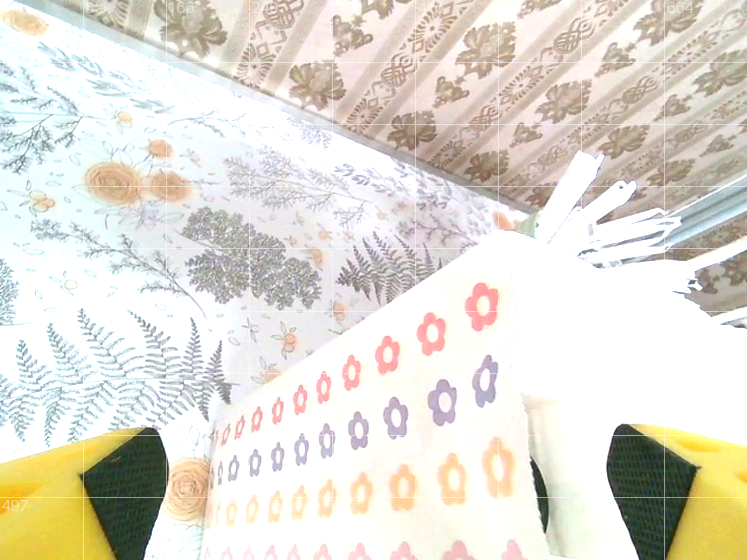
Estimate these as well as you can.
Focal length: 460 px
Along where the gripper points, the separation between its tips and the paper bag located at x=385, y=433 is 2in.
